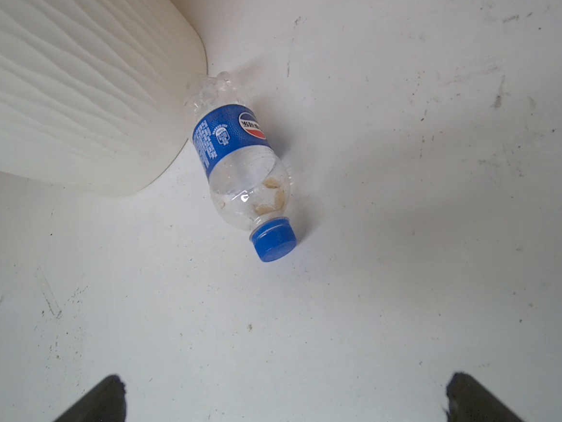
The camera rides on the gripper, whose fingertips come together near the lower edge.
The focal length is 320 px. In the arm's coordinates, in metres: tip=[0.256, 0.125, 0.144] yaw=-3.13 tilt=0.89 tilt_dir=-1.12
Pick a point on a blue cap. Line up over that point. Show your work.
Blue cap: pixel (274, 235)
Going straight down, the gripper lands at: (383, 358)
Offset right in the picture: about -0.060 m
Offset up in the picture: about 0.074 m
Picture right, in the arm's axes = (cos(yaw), sin(yaw)) = (cos(-3.13), sin(-3.13)) = (-1.000, -0.012)
Picture up, in the arm's axes = (-sin(yaw), cos(yaw)) = (0.012, -1.000)
Move = offset right * picture right + offset up * picture up = -0.060 * (-1.000, -0.012) + 0.074 * (0.012, -1.000) = (0.061, -0.073) m
New position = tip + move = (0.256, 0.125) + (0.061, -0.073) = (0.317, 0.052) m
Distance to move = sqrt(0.061^2 + (-0.073)^2) = 0.095 m
Lined up before the move (within 0.02 m)? 0.095 >= 0.02, so no
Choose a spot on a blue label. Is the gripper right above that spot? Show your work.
Blue label: pixel (229, 131)
Going straight down, the gripper lands at: (383, 358)
Offset right in the picture: about -0.087 m
Offset up in the picture: about 0.147 m
Picture right, in the arm's axes = (cos(yaw), sin(yaw)) = (cos(-3.13), sin(-3.13)) = (-1.000, -0.012)
Picture up, in the arm's axes = (-sin(yaw), cos(yaw)) = (0.012, -1.000)
Move = offset right * picture right + offset up * picture up = -0.087 * (-1.000, -0.012) + 0.147 * (0.012, -1.000) = (0.089, -0.146) m
New position = tip + move = (0.256, 0.125) + (0.089, -0.146) = (0.345, -0.021) m
Distance to move = sqrt(0.089^2 + (-0.146)^2) = 0.171 m
Lined up (within 0.02 m)? 0.171 >= 0.02, so no
